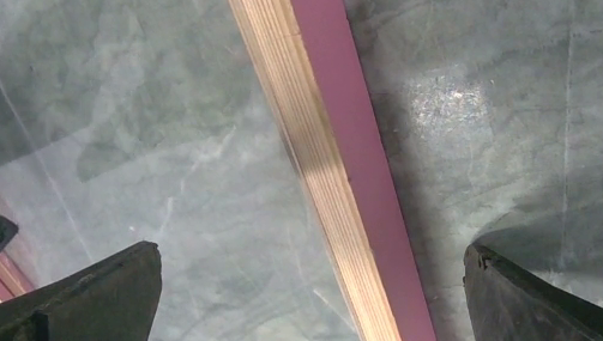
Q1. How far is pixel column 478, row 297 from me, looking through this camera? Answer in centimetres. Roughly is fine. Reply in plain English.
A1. Pixel column 478, row 297 appears at a camera distance of 13 cm.

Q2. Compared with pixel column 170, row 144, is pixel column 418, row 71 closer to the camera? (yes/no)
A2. yes

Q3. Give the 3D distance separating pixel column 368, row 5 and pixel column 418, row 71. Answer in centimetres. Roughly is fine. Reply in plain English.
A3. In the real scene, pixel column 368, row 5 and pixel column 418, row 71 are separated by 2 cm, point to point.

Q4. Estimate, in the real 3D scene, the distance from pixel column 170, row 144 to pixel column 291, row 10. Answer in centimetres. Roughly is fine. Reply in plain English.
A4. The distance from pixel column 170, row 144 to pixel column 291, row 10 is 9 cm.

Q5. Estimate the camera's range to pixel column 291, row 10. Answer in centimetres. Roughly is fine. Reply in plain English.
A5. The camera sees pixel column 291, row 10 at a depth of 11 cm.

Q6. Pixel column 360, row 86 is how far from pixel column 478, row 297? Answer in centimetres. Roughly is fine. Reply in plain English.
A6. The vector from pixel column 478, row 297 to pixel column 360, row 86 has a length of 6 cm.

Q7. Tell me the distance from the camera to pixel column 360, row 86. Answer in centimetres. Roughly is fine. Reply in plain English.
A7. Judging by eye, pixel column 360, row 86 is 13 cm from the camera.

